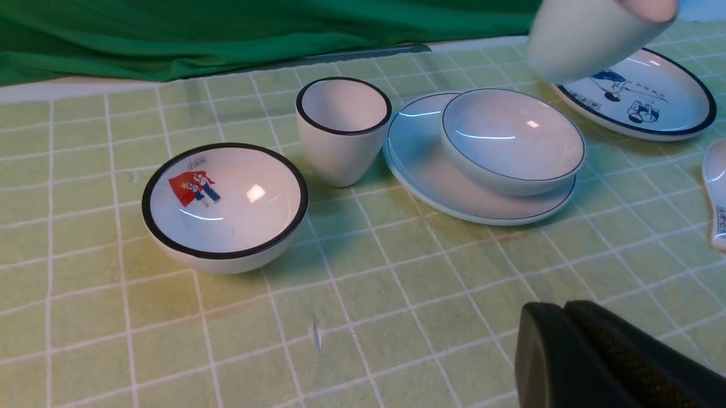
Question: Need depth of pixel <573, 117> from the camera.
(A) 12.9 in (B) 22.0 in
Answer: (B) 22.0 in

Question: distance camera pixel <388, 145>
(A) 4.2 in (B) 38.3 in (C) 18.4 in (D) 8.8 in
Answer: (C) 18.4 in

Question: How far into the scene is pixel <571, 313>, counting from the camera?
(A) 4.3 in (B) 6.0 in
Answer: (A) 4.3 in

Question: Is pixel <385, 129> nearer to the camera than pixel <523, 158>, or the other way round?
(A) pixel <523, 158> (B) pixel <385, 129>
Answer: (B) pixel <385, 129>

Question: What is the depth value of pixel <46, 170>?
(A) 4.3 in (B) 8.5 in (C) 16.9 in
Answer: (C) 16.9 in

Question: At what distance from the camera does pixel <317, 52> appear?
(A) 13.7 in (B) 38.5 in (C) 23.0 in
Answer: (C) 23.0 in

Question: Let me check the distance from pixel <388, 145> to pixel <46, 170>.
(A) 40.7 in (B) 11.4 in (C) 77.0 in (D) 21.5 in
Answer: (B) 11.4 in

